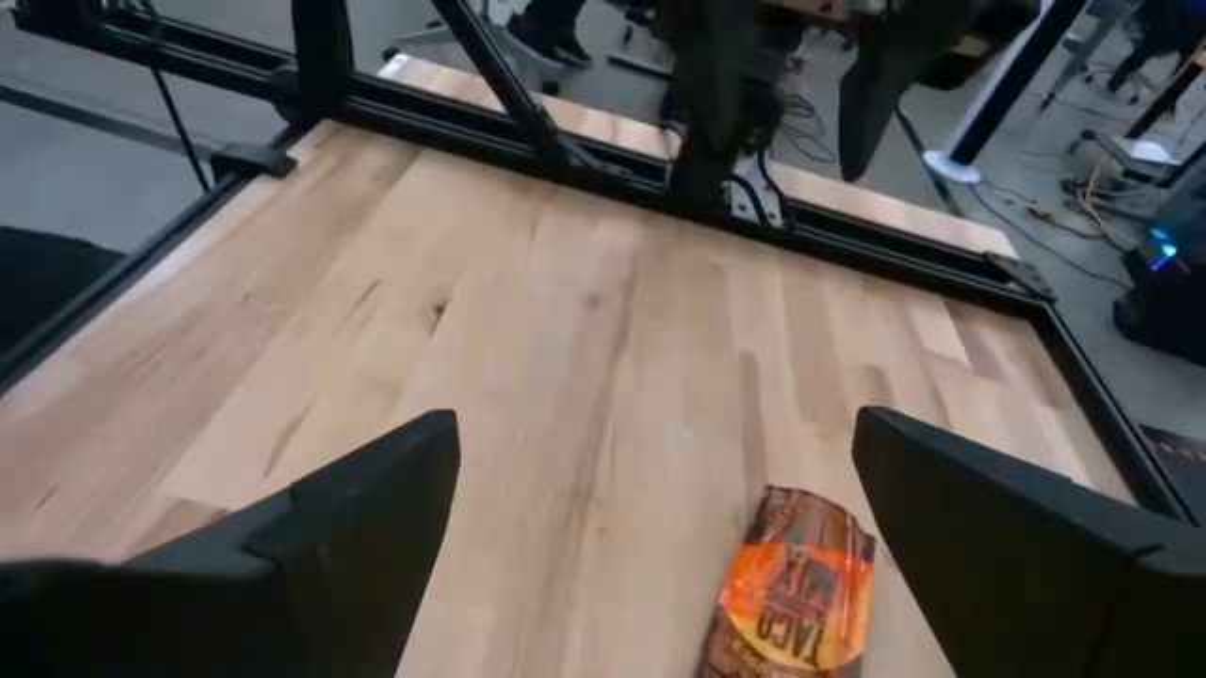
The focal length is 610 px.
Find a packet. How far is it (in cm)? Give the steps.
Position in the image: (796, 584)
Opposite edges: (726, 577), (869, 613)
Span in pixels = sqrt((869 - 726)^2 + (613 - 577)^2) = 147 px
Actual span ≈ 7.9 cm
Depth = focal length * actual span / span in pixels = 610 * 7.9 / 147 = 32.8 cm
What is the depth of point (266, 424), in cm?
33.6
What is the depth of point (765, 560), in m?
0.336
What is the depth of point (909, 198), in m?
2.616
